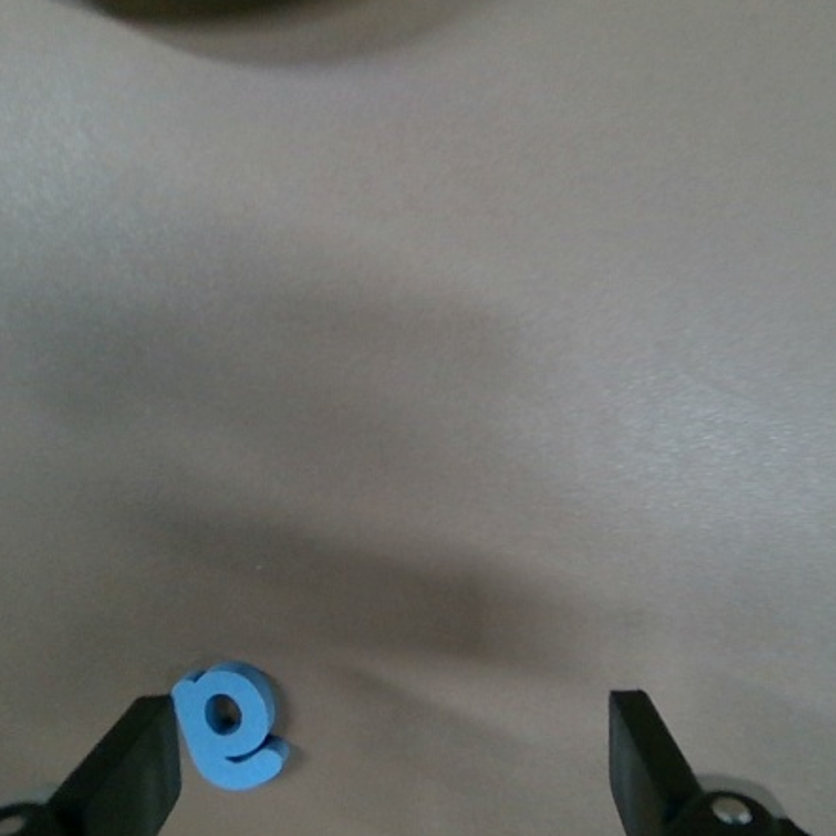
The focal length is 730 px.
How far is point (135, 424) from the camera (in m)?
0.19
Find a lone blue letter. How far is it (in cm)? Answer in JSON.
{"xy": [231, 721], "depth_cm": 20.0}
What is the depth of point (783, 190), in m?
0.18
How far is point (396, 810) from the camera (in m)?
0.20
